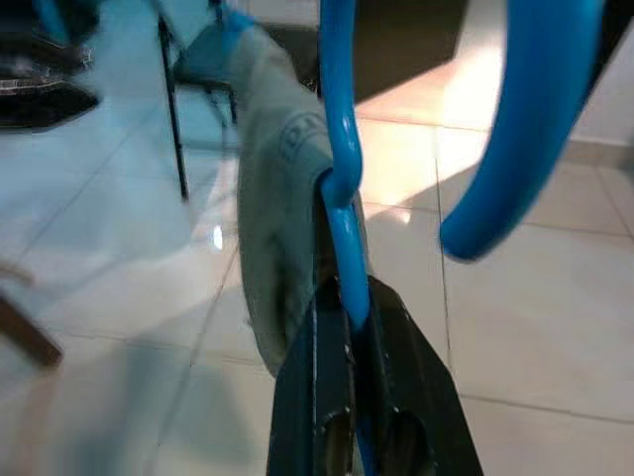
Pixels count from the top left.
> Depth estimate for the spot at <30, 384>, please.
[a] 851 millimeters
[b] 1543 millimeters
a
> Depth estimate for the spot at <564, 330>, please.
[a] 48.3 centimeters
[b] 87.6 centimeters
b
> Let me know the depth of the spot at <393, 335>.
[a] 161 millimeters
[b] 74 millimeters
b
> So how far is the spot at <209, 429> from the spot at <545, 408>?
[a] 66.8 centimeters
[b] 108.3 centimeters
a
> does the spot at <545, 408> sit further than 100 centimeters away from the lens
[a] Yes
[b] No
b
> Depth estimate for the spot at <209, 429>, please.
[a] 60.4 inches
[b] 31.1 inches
b
